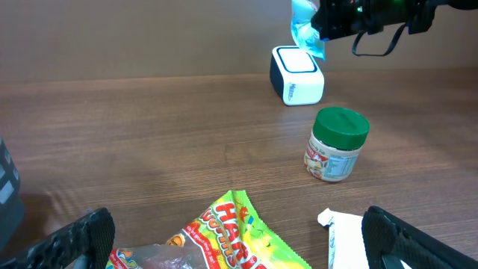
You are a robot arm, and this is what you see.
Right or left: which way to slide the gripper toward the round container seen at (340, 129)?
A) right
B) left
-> A)
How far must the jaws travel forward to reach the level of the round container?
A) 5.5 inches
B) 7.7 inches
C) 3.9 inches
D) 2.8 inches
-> B)
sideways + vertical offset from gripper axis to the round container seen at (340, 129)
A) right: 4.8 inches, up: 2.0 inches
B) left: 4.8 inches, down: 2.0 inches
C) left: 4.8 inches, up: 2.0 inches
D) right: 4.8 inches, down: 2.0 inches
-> D)
